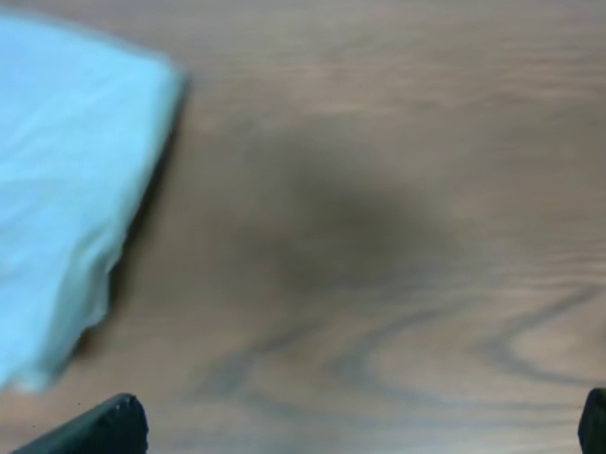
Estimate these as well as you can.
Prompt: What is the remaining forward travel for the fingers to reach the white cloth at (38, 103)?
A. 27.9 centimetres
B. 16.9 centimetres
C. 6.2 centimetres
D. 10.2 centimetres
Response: A.

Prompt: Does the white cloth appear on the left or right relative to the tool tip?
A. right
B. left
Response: B.

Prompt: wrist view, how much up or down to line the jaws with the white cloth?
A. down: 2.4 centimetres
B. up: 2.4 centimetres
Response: B.

